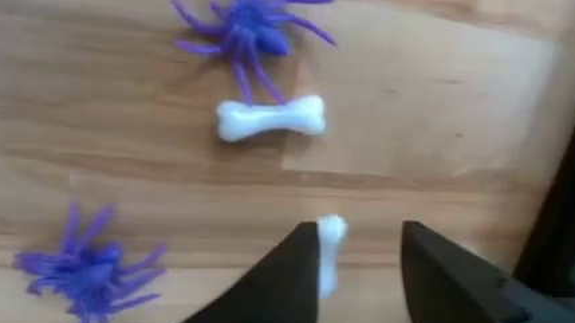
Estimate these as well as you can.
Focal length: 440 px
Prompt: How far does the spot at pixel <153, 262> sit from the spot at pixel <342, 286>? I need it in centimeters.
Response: Just about 5.5cm.

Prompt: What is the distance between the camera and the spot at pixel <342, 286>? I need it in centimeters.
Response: 13.1cm or so.

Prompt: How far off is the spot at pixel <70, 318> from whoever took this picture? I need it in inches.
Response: Around 4.7in.

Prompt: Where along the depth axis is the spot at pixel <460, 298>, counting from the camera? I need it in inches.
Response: Roughly 2.6in.

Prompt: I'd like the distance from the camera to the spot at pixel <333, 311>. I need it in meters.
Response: About 0.135m from the camera.

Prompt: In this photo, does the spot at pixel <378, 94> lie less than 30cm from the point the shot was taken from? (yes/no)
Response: yes

